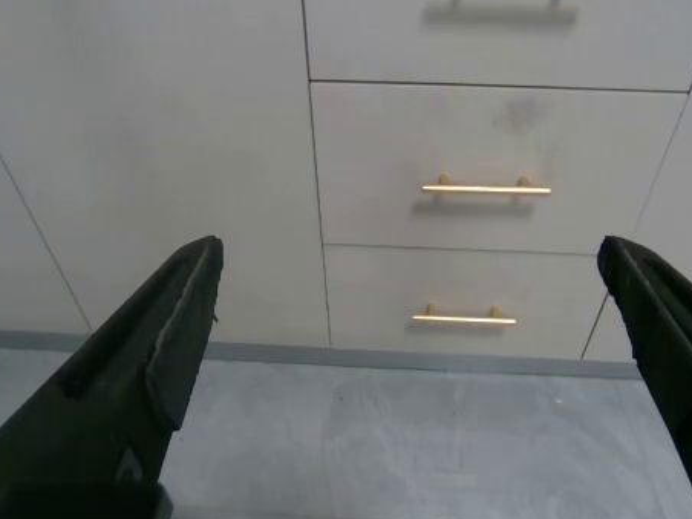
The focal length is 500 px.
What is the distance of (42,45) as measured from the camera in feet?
1.802

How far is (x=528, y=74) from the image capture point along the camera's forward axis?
0.506 m

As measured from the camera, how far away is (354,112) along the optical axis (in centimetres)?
55.3

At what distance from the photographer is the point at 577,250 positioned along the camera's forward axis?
63.2cm

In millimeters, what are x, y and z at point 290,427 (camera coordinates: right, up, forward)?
(-90, -273, 818)

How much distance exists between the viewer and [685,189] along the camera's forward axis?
56.6 centimetres

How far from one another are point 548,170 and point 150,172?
482 mm

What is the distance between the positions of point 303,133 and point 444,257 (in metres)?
0.243

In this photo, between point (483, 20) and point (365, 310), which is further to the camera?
point (365, 310)

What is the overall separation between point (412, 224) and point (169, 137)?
310 mm

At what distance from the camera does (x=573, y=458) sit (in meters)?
0.743

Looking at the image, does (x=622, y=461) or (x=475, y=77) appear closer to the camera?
(x=475, y=77)

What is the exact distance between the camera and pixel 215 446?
805 mm

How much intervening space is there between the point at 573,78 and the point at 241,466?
2.287ft

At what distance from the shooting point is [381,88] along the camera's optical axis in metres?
0.532

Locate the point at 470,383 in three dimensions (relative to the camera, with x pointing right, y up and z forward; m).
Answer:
(0.214, -0.213, 0.849)

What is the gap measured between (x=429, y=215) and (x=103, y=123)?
40.0cm

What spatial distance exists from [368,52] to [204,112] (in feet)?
0.651

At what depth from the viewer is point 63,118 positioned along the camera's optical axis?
604 mm

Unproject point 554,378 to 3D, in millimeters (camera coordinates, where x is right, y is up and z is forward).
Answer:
(361, -207, 845)

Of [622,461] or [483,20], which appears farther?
[622,461]
